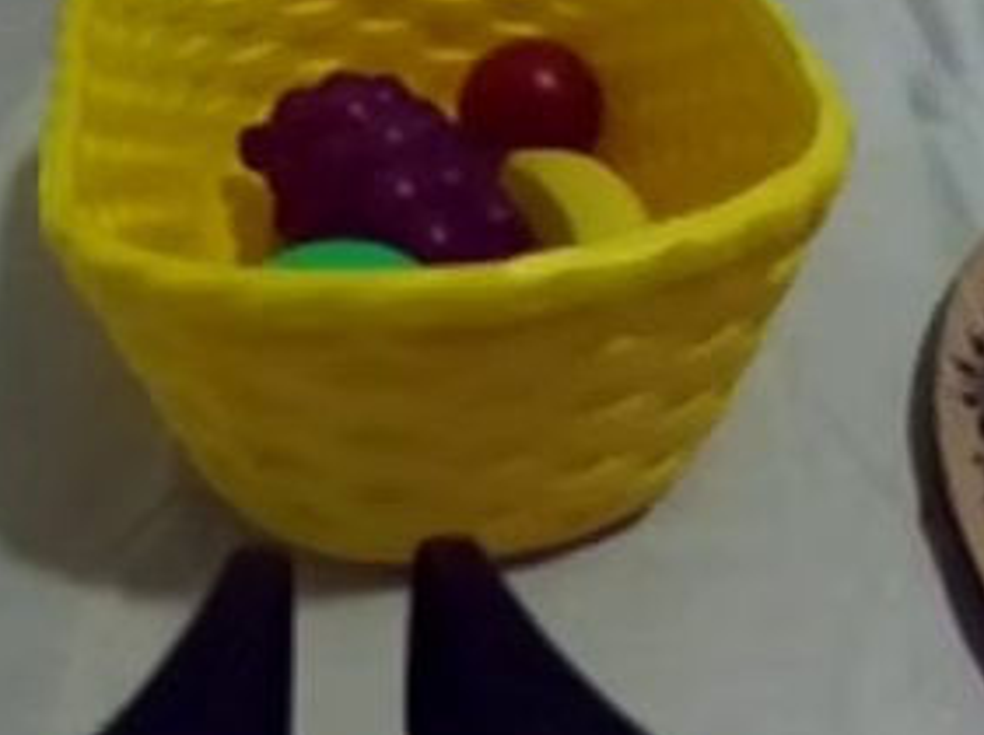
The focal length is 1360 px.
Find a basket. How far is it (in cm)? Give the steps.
Location: (439, 400)
Edges: (40, 194), (835, 194)
Size in the image = 835 - 40 = 795 px
Real size ~ 18.2 cm
Distance from the camera = focal length * real size / size in the image = 1360 * 18.2 / 795 = 31.1 cm
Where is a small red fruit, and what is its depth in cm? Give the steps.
Location: (534, 89)
Edges: (460, 92), (603, 97)
Size in the image = sqrt((603 - 460)**2 + (97 - 92)**2) = 143 px
Real size ~ 5.0 cm
Distance from the camera = focal length * real size / size in the image = 1360 * 5.0 / 143 = 47.6 cm
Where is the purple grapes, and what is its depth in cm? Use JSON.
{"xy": [372, 166], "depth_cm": 38.1}
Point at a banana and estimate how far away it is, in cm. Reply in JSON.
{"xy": [579, 197], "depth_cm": 41.0}
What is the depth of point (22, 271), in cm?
47.6
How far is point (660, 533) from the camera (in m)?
0.355
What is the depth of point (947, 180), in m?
0.448
